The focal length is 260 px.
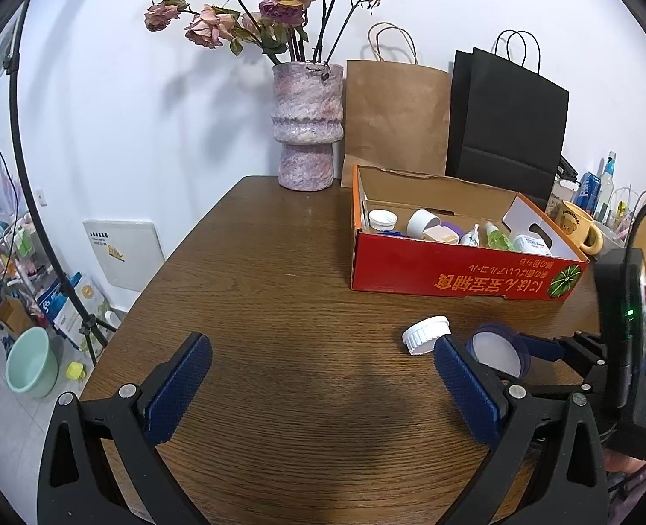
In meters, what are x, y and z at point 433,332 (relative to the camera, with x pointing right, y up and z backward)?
(0.084, -0.053, -0.184)

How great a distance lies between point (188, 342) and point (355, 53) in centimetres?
55.2

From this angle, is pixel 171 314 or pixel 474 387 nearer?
pixel 474 387

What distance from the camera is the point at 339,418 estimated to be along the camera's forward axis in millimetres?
162

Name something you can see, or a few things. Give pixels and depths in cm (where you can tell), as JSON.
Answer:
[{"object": "red box", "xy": [452, 273], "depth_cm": 24.0}, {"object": "green basin", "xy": [31, 363]}, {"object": "white cap", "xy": [426, 334], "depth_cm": 18.5}, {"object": "blue lid", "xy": [497, 354], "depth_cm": 19.5}, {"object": "black paper bag", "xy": [507, 124], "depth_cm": 34.6}, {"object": "brown paper bag", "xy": [394, 124], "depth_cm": 42.5}]

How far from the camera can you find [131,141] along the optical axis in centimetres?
52.1

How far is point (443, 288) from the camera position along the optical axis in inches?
9.98

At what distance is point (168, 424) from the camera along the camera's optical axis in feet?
0.201

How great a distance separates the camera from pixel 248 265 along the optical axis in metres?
0.296

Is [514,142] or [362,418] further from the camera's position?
[514,142]

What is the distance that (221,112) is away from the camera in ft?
1.595

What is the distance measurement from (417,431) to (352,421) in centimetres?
4.8

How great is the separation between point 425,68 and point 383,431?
534 mm

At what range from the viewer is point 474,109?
34.6 cm

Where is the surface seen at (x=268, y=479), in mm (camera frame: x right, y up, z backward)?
(-34, -138, -122)

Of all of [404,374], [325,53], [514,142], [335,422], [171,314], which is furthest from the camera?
[325,53]

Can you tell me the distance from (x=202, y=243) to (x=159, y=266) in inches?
23.49

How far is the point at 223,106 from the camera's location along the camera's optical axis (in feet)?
1.568
